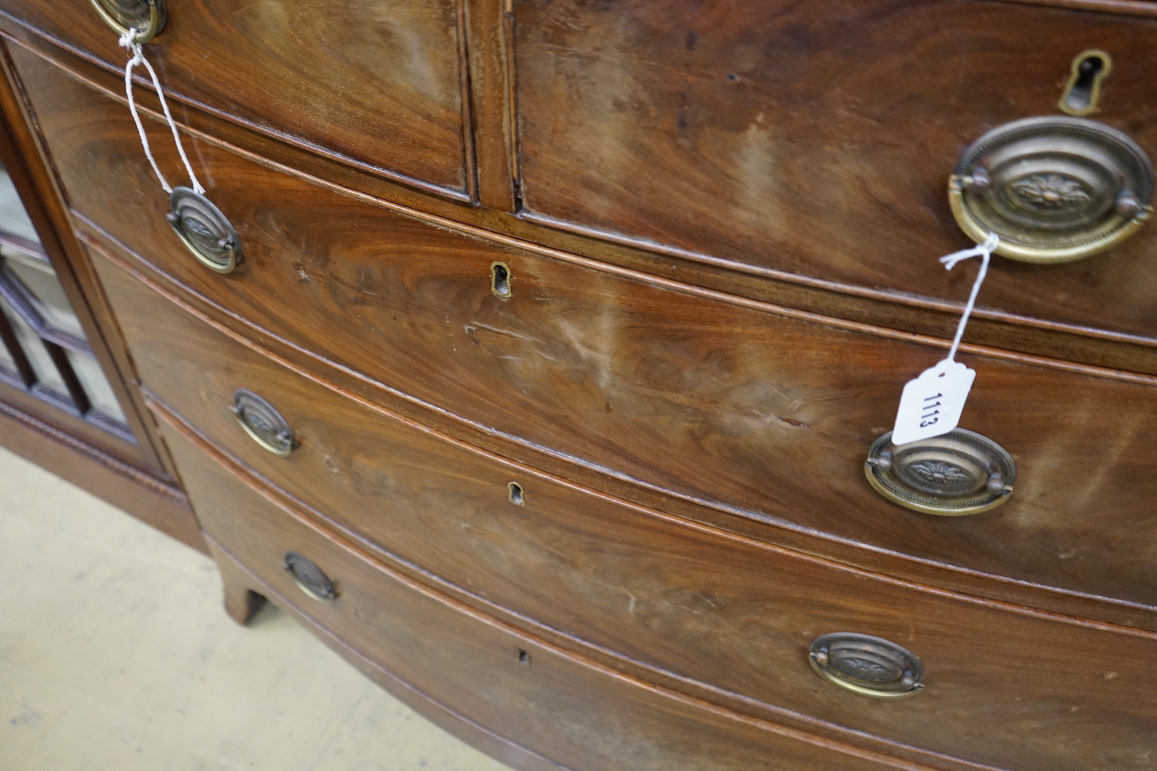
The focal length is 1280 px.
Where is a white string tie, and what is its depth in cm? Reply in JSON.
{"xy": [164, 105], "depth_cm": 68.9}
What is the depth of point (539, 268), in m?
0.639
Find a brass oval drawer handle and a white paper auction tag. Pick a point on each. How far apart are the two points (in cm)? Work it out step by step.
Brass oval drawer handle: at (1052, 187), depth ≈ 50.9 cm
White paper auction tag: at (948, 375), depth ≈ 57.5 cm
Gap in the image plane ≈ 7.7 cm
Depth gap = 57.5 − 50.9 = 6.6 cm
Straight-line distance = √(gap in the image plane² + depth gap²) = √(7.7² + 6.6²) = 10.1 cm
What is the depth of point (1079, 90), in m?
0.488
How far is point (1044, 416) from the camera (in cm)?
58.1
